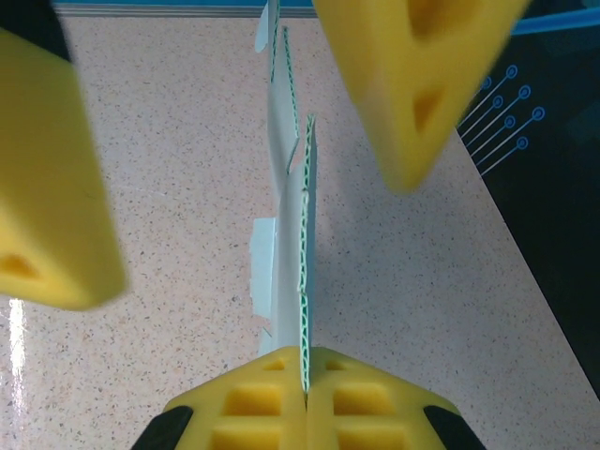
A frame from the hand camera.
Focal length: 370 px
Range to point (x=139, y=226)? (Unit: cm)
Estimated at 42.4 centimetres.
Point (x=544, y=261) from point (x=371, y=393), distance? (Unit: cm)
About 54.5 centimetres apart.
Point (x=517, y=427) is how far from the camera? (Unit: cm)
I'd estimate 43.1 centimetres.
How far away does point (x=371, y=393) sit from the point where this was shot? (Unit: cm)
It's 7.1 centimetres away.
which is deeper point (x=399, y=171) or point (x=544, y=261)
It would be point (x=544, y=261).
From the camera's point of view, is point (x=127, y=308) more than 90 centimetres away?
Nope.
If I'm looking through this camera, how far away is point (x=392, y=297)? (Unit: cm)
Maybe 46.1 centimetres.
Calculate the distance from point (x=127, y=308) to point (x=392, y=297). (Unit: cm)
Around 30.7 centimetres, point to point.
